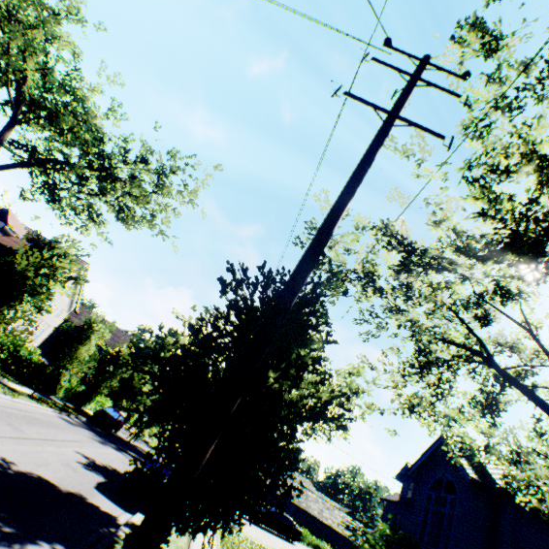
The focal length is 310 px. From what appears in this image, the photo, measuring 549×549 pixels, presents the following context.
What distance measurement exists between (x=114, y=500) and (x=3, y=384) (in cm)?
1150

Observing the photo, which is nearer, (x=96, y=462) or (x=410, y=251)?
(x=410, y=251)

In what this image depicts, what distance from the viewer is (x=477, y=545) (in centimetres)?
1324

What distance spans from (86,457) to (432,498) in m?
17.3

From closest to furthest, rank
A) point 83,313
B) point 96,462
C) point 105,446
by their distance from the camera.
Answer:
point 96,462
point 105,446
point 83,313

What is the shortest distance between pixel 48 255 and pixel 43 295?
210 cm

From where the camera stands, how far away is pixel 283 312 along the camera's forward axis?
3573 millimetres

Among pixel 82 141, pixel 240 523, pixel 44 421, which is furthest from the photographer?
pixel 82 141

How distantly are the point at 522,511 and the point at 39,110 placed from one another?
1285 inches

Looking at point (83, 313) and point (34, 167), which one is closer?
point (34, 167)

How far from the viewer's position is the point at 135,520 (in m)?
9.44

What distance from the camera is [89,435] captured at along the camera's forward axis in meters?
19.0

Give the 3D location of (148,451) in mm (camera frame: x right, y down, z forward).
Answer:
(-2092, 2946, 4955)

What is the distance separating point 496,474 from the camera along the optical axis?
48.6 ft

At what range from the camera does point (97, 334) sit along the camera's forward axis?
19.9 m

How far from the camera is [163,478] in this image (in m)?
3.68

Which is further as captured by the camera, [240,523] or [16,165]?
[16,165]

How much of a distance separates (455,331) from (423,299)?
2.89m

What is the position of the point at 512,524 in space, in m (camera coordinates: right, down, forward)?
(10.17, 10.75, 13.44)

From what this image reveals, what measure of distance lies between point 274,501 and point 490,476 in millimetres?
42655

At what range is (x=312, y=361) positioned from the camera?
6.35 m

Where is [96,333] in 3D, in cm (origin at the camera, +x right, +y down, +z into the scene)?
(-1193, 397, 2008)

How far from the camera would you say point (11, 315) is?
38.7ft
